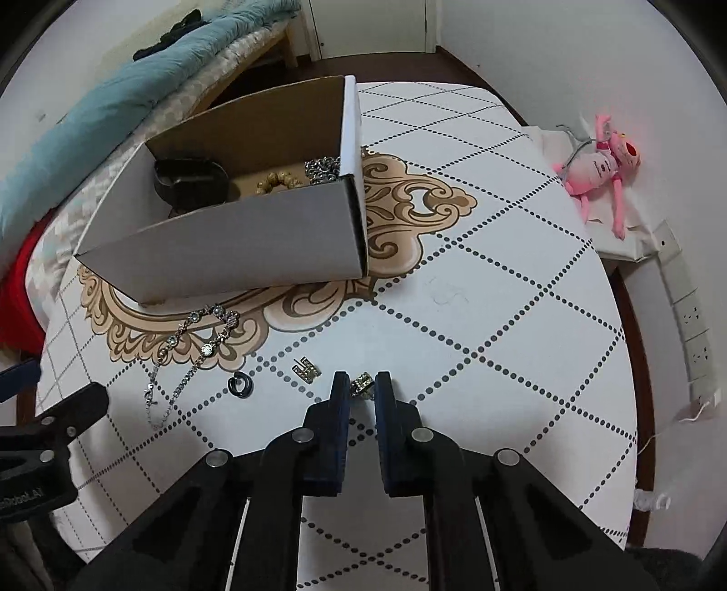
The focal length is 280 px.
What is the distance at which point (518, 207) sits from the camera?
16.5 cm

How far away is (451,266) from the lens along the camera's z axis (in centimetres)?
15.2

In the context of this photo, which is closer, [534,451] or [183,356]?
[534,451]

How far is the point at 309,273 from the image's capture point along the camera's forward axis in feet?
0.475

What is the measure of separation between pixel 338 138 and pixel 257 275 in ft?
0.400

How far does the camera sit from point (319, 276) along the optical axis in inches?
5.84

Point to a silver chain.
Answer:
[322,167]

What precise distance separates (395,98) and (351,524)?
1.184 ft

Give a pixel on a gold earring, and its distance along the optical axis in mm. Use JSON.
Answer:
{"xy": [305, 369], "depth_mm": 136}

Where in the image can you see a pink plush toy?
[599,167]

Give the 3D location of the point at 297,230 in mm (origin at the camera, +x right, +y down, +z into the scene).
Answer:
(-27, -33, 113)

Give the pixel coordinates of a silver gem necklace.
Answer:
[199, 345]

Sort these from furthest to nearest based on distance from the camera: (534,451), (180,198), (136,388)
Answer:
(180,198), (136,388), (534,451)

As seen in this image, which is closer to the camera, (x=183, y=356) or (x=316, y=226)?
(x=316, y=226)

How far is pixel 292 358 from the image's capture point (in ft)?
0.457

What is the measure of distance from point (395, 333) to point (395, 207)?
8.5 centimetres

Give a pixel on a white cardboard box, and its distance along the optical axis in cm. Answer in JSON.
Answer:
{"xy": [236, 245], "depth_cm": 11.9}

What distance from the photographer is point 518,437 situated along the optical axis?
0.365ft

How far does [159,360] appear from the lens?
0.145 meters

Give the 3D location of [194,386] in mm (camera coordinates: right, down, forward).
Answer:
(-96, 45, 137)

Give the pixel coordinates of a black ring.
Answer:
(240,384)

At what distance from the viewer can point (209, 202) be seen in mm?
176

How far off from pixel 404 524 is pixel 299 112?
10.00 inches
